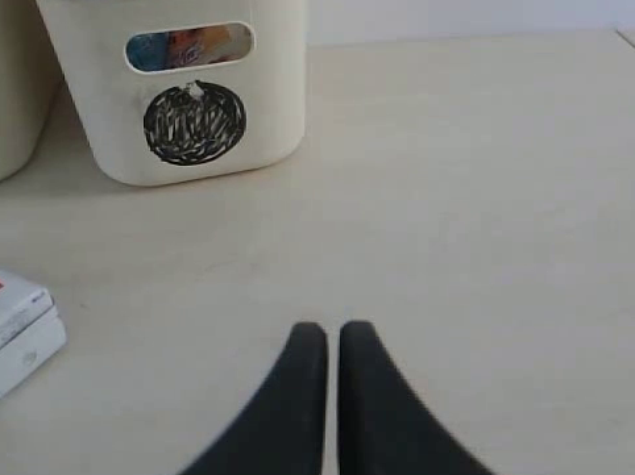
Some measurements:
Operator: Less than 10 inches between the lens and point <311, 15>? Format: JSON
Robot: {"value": false}
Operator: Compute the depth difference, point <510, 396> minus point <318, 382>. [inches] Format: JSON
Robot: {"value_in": 9.0}
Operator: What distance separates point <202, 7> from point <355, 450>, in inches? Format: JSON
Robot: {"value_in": 13.7}
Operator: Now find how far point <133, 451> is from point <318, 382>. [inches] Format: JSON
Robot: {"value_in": 9.6}
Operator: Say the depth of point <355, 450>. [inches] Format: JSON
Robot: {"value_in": 3.3}
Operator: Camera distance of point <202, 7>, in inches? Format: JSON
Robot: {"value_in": 15.0}
